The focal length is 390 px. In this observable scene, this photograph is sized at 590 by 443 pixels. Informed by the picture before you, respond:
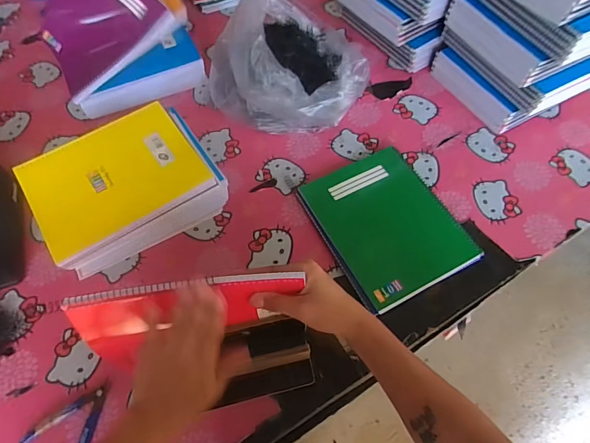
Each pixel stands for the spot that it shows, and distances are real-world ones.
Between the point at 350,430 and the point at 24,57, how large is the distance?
4.760 ft

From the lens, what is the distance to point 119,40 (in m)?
0.79

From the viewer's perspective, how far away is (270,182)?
718 millimetres

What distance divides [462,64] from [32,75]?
3.091 feet

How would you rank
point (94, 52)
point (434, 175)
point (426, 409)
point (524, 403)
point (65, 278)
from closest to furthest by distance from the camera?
1. point (426, 409)
2. point (65, 278)
3. point (434, 175)
4. point (94, 52)
5. point (524, 403)

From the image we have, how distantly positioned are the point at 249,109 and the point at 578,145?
0.64 m

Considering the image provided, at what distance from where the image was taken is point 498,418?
54.69 inches

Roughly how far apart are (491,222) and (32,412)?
30.27 inches

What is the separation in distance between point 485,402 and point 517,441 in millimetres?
166

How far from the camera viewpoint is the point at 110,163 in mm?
624

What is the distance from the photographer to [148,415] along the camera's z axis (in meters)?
0.39

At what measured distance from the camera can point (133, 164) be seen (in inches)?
24.68

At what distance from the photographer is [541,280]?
150.8cm

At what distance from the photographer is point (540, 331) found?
4.995 feet

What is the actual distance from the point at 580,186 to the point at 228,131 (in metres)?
0.67

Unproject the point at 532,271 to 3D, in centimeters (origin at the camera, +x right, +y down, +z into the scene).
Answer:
(91.9, 19.2, 149.4)

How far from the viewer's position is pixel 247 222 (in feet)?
2.21

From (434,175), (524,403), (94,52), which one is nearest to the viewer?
(434,175)

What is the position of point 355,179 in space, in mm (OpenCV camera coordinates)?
(112, -77, 708)

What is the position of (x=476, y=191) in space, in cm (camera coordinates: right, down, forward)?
(33.2, -5.5, 70.5)

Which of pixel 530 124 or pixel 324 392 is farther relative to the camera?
pixel 530 124

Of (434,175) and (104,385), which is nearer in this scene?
(104,385)
